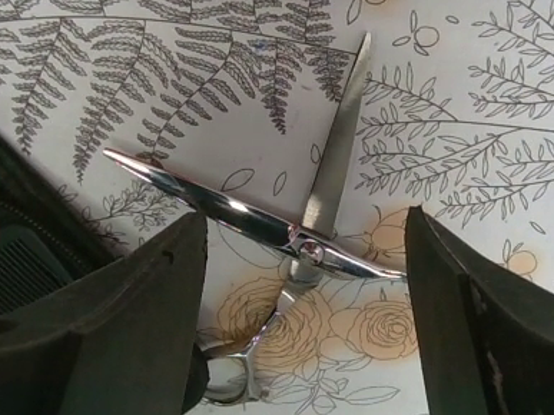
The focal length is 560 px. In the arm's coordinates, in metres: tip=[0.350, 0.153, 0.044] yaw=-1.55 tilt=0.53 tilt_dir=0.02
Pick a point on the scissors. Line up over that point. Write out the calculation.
Scissors: pixel (315, 259)
Spot straight below the gripper: (307, 178)
Gap right in the image ≈ 0.002 m
Gap up in the image ≈ -0.029 m
Image right, in the arm's axes = (cos(yaw), sin(yaw)) = (cos(-1.55), sin(-1.55)) = (0.021, -1.000)
Image up, in the arm's axes = (-sin(yaw), cos(yaw)) = (1.000, 0.021)
Move = gap right · image right + gap up · image up = 0.002 · (0.021, -1.000) + (-0.029) · (1.000, 0.021) = (-0.029, -0.003) m
Target = tip + move = (0.350, 0.153) + (-0.029, -0.003) = (0.321, 0.150) m
Distance to move = √((-0.029)² + (-0.003)²) = 0.029 m
Lined up to begin with (within 0.02 m)? 0.029 ≥ 0.02, so no
